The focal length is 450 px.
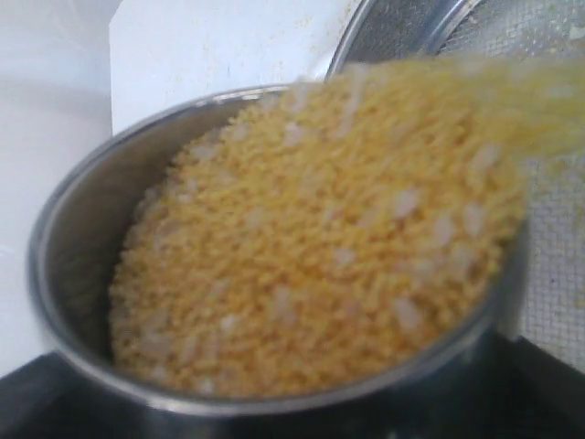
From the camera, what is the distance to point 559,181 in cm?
17.0

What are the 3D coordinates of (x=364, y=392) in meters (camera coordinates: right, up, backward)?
(0.009, -0.025, -0.058)

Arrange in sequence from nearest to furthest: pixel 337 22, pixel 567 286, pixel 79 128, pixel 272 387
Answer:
pixel 272 387 < pixel 567 286 < pixel 337 22 < pixel 79 128

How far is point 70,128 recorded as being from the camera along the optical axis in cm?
59.8

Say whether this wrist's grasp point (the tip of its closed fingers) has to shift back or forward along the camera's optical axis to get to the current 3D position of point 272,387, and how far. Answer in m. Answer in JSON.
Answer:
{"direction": "back", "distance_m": 0.049}

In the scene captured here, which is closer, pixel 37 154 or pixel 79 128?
pixel 37 154

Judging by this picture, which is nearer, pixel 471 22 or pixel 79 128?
pixel 471 22

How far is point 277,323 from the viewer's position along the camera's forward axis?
0.260ft

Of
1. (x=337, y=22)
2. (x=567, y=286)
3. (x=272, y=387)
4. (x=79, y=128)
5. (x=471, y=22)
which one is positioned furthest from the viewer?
(x=79, y=128)

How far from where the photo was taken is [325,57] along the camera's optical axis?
0.951ft

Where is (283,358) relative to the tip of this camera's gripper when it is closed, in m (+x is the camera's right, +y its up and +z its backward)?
(-0.003, 0.004, 0.041)

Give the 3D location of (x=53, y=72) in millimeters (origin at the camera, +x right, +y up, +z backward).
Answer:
(-314, 167, -601)

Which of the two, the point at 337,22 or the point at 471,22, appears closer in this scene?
the point at 471,22

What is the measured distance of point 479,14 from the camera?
19.6cm

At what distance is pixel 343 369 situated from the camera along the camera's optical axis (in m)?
0.073

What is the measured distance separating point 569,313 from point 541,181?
0.162ft

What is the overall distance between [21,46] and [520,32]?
23.79 inches

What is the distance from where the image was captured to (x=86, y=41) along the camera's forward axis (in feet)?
2.097

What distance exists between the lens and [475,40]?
0.198 m

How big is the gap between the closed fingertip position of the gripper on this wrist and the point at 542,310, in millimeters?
102

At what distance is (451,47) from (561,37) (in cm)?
4.4

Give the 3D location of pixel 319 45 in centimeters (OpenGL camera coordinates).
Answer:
(1.9, 10.1, -29.6)

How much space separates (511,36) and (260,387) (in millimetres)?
180

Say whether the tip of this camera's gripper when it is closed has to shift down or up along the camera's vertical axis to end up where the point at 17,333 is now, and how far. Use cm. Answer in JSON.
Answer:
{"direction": "down", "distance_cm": 11.1}

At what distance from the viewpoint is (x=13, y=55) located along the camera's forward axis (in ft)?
1.880

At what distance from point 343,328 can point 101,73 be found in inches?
26.11

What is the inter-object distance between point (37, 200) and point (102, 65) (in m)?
0.222
